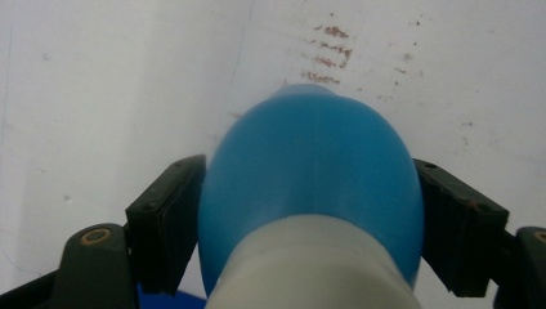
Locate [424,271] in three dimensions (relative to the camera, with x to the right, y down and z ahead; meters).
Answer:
(0.131, 0.100, 0.239)

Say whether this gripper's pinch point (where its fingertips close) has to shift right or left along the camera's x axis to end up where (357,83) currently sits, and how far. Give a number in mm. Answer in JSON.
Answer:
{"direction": "right", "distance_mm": 53}

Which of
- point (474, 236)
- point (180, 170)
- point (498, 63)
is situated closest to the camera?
point (474, 236)

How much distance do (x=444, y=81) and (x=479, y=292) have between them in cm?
17.3

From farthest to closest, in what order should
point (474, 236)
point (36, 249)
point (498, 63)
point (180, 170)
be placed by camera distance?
1. point (36, 249)
2. point (498, 63)
3. point (180, 170)
4. point (474, 236)

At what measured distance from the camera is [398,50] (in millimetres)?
199

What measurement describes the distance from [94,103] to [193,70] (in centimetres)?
9.0

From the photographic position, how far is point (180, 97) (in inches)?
8.70

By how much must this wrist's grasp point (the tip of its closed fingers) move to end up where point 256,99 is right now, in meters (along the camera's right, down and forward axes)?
(-0.022, -0.050, 0.104)

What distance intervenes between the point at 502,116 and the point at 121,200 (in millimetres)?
315

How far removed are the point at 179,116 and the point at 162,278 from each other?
171 mm

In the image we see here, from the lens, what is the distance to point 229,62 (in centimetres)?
21.2

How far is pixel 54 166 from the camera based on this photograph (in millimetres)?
245

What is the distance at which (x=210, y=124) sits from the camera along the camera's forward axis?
0.735ft

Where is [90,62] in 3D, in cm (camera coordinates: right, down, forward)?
(-14.5, -7.4, 22.1)

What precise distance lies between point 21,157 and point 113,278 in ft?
0.895

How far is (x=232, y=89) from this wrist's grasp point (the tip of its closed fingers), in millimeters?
125

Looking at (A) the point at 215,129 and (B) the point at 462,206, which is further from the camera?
(A) the point at 215,129

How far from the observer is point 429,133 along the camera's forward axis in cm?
21.1

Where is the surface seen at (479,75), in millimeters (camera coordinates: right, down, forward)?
(149, -57, 199)

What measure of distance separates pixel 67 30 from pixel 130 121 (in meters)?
0.083

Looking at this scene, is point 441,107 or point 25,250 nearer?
point 441,107

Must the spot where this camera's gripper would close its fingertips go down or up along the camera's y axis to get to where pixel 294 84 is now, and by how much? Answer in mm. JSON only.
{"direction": "up", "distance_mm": 61}

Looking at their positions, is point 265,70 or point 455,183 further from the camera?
point 265,70

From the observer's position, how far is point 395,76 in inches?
8.01

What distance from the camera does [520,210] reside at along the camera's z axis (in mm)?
221

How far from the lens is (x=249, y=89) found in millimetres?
215
